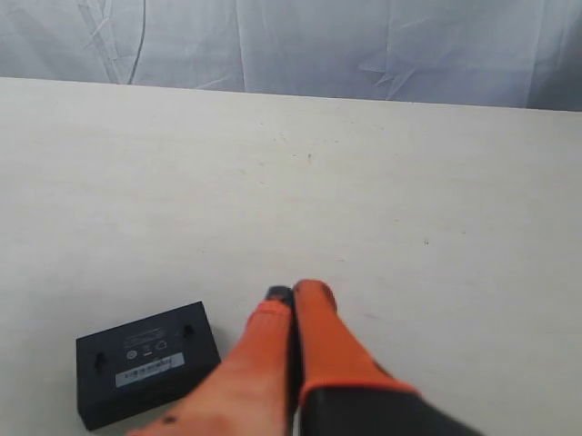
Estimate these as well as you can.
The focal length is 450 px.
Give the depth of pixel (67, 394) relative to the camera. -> Maybe 287 millimetres.
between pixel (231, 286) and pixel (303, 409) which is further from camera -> Pixel (231, 286) is more distant.
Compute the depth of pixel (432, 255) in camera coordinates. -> 388 millimetres, roughly.
